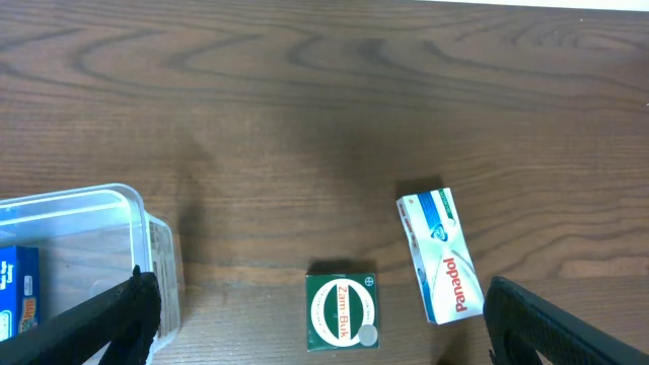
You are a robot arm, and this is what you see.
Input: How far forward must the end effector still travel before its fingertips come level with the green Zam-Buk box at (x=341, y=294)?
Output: about 5.9 inches
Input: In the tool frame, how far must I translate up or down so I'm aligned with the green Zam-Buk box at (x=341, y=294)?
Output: down 5.5 inches
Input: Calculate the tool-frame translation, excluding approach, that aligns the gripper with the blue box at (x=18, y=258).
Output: left 9.9 inches / down 3.9 inches
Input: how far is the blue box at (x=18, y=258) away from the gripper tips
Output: about 12.1 inches
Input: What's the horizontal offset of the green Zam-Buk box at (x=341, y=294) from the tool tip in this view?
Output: right 0.6 inches
